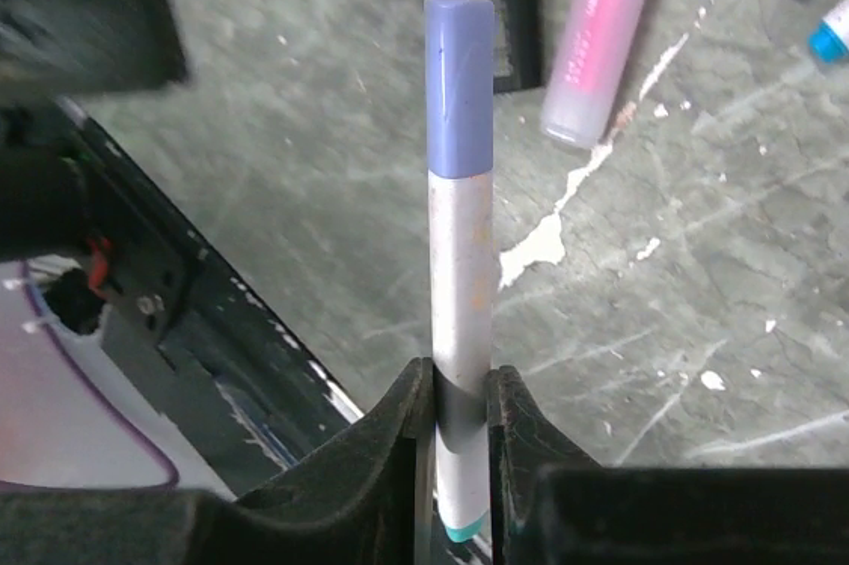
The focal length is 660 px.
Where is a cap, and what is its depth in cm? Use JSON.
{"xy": [830, 50], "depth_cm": 18.7}
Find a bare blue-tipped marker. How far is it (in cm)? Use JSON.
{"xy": [460, 17], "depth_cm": 10.8}
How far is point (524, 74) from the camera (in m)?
0.23
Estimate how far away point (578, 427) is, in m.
0.27
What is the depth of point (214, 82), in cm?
32.0
